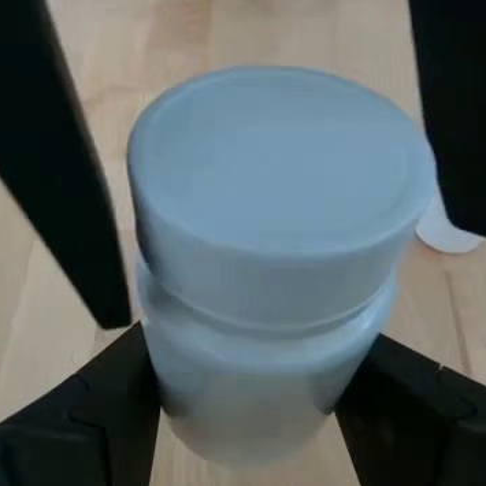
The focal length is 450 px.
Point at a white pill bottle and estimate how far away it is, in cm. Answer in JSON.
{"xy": [269, 247], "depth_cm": 4.2}
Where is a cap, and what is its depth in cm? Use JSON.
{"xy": [282, 164], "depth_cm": 5.0}
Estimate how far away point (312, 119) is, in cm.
5.4
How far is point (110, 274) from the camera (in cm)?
5.1
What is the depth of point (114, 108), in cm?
30.8
